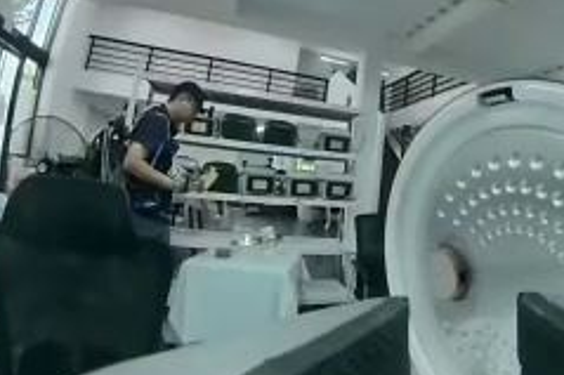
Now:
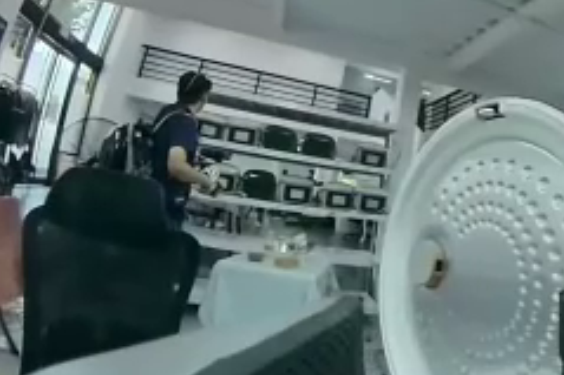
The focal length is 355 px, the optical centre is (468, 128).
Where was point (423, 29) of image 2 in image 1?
[385, 9]
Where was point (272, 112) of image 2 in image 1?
[229, 100]
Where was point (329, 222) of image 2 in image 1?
[291, 211]
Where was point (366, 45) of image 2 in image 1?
[324, 27]
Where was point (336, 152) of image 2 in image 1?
[298, 139]
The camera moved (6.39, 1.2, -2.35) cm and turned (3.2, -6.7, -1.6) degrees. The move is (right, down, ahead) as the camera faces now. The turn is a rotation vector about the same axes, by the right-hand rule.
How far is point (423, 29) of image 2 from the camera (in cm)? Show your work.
Match in image 1: (385, 9)
Lens distortion: small
With the camera's turn undone = (385, 9) rotated by (-3.2, 6.7, 1.6) degrees = (432, 31)
Parallax in x = 432 - 423 = 9 px, too small to triangulate
Depth by eye: about 336.2 cm
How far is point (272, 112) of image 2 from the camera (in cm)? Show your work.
Match in image 1: (229, 100)
Lens distortion: too large to triangulate
Depth by eye: about 290.1 cm
